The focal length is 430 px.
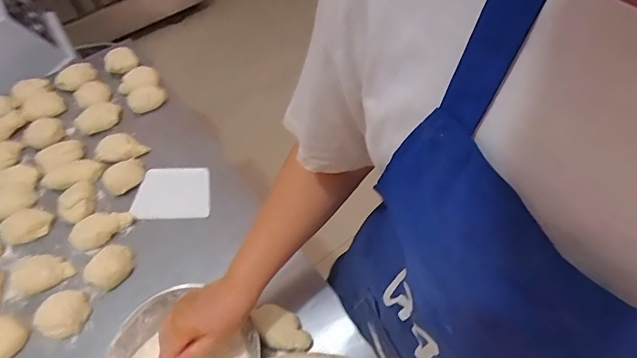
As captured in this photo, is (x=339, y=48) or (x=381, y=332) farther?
(x=381, y=332)

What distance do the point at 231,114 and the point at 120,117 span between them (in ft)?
3.865

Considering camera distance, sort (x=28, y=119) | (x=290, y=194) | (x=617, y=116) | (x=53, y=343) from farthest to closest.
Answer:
(x=28, y=119) > (x=53, y=343) > (x=290, y=194) > (x=617, y=116)

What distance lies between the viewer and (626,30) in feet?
0.582

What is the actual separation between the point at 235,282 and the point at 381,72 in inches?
13.60

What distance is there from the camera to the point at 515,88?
0.691 feet

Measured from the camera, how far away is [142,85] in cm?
82.9

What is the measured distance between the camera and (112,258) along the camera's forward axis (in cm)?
64.9

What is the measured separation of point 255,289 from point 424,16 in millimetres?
389

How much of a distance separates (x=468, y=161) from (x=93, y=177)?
2.188ft

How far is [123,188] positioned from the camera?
721mm

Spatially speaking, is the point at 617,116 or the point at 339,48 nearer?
the point at 617,116

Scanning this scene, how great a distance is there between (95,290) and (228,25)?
1.547m

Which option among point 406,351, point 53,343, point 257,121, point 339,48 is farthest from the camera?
point 257,121

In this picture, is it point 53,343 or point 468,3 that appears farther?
point 53,343

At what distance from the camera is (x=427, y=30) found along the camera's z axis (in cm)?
22.9

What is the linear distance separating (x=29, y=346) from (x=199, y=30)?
1532 millimetres

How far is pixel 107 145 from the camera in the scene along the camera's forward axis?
0.751 meters

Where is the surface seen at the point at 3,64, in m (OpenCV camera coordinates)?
(-0.739, -0.268, 1.019)

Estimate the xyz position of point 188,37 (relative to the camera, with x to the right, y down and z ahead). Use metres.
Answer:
(-0.553, -0.602, 1.845)

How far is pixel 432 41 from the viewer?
23.0 centimetres

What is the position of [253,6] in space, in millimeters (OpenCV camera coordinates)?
(-295, -785, 1971)

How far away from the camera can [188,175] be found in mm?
737
